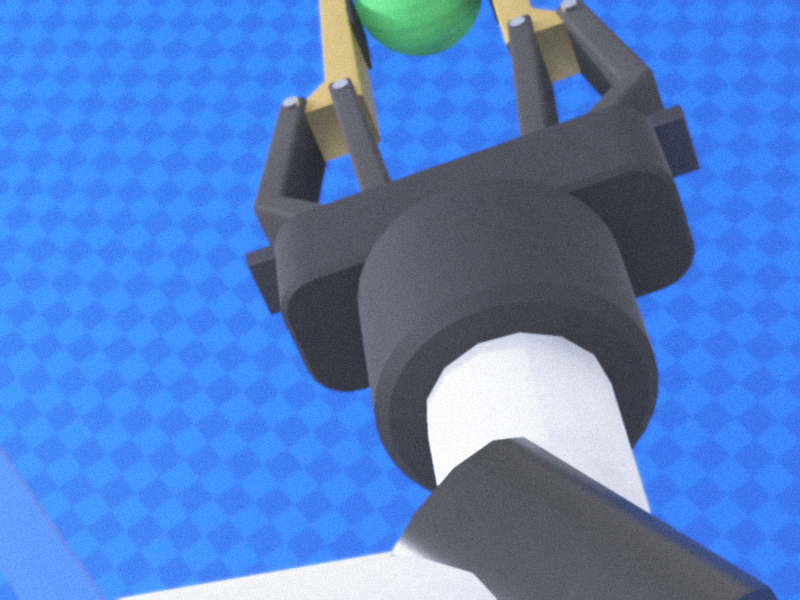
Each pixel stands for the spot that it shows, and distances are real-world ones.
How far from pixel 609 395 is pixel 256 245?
58.76 inches

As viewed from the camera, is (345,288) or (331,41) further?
(331,41)

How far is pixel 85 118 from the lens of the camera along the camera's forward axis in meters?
2.057

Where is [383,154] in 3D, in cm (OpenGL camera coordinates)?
(-1.6, 14.1, -195.4)

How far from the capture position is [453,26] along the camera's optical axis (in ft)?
1.988

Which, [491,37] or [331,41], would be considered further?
[491,37]

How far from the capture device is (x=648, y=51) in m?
1.964

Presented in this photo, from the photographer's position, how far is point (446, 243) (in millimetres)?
454

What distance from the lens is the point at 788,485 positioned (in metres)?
1.667

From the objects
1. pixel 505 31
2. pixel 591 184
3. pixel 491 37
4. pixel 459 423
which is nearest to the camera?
pixel 459 423

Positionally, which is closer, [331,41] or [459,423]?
[459,423]

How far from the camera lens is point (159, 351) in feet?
6.134

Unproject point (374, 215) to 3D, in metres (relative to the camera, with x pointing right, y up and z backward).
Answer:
(-0.006, 0.021, -0.495)

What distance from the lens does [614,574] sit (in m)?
0.372

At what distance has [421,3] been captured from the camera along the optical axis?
598 mm

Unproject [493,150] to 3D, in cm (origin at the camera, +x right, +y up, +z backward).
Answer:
(2.3, 3.7, -50.0)

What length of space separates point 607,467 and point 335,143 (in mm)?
191

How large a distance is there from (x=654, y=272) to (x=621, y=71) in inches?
2.41

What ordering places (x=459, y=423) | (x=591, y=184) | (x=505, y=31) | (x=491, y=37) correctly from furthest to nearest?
(x=491, y=37)
(x=505, y=31)
(x=591, y=184)
(x=459, y=423)

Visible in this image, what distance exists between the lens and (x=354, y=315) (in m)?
0.493

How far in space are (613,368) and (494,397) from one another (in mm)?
37

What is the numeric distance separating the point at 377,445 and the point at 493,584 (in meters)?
1.391

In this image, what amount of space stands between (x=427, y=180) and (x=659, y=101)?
71 mm
